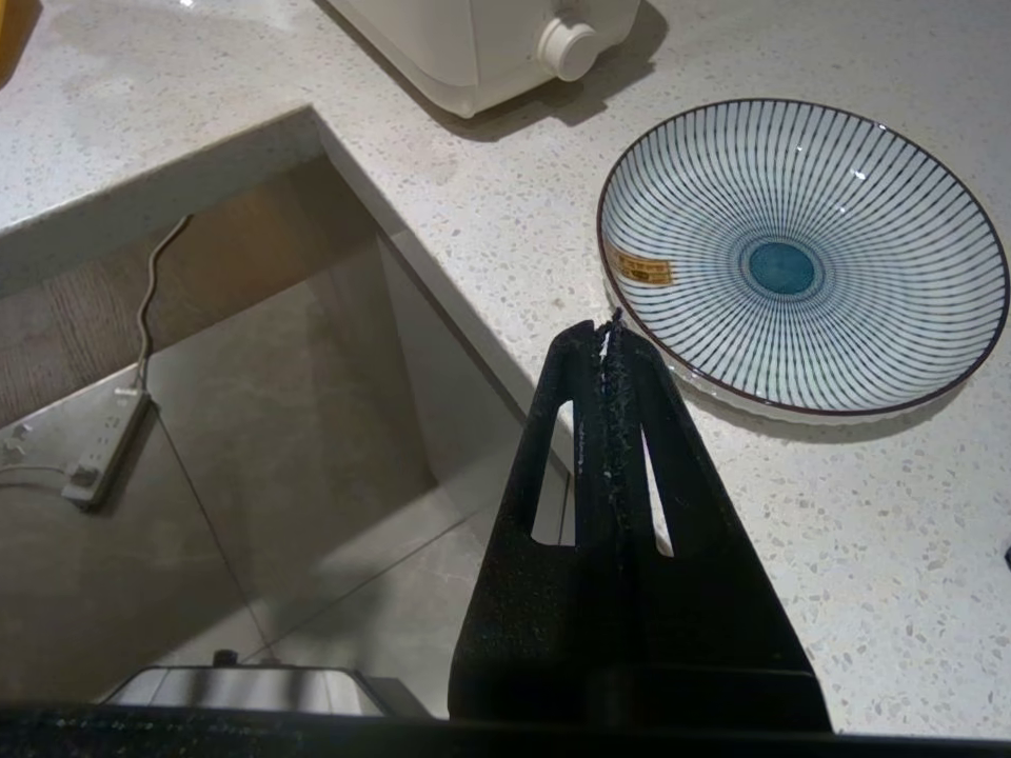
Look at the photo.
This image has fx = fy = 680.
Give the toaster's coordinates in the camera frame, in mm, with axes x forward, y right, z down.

321, -29, -159

